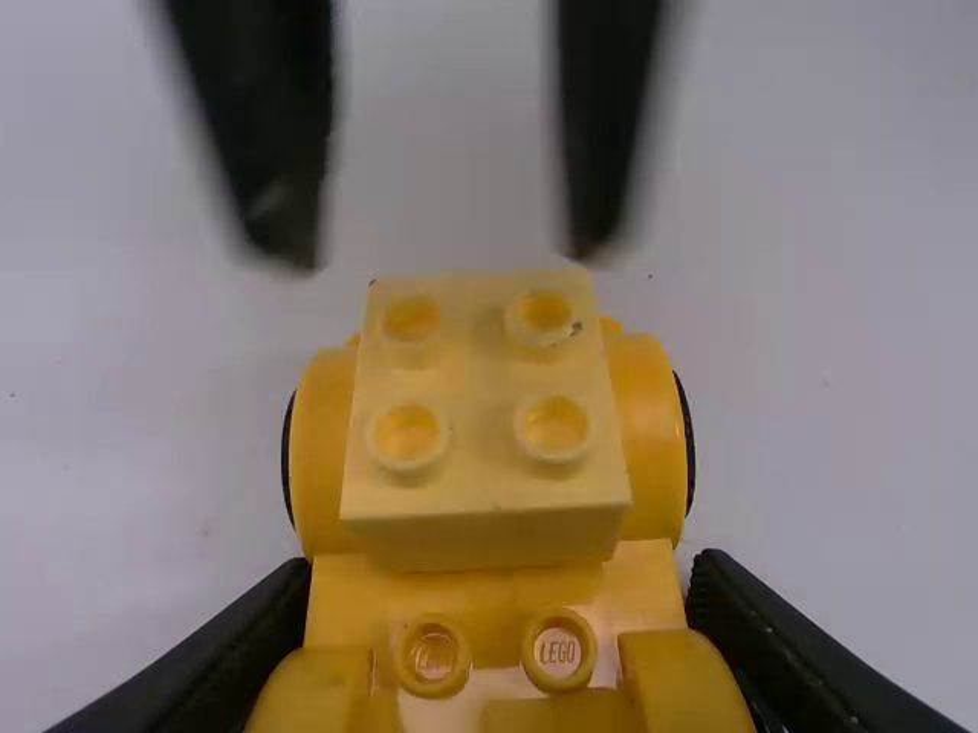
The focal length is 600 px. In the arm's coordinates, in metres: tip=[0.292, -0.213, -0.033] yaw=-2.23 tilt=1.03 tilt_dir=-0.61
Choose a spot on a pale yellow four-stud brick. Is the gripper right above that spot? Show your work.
Pale yellow four-stud brick: pixel (482, 530)
Spot straight below the gripper: (505, 588)
Gap right in the picture ≈ -0.001 m
Gap up in the picture ≈ -0.001 m
Picture right, in the arm's axes = (cos(yaw), sin(yaw)) = (cos(-2.23), sin(-2.23)) = (-0.612, -0.790)
Picture up, in the arm's axes = (-sin(yaw), cos(yaw)) = (0.790, -0.612)
Move = gap right · picture right + gap up · picture up = -0.001 · (-0.612, -0.790) + (-0.001) · (0.790, -0.612) = (0.000, 0.001) m
Target = tip + move = (0.292, -0.213) + (0.000, 0.001) = (0.292, -0.212) m
Length of the move = √(0.000² + 0.001²) = 0.001 m
Lined up (within 0.02 m)? 0.001 < 0.02, so yes
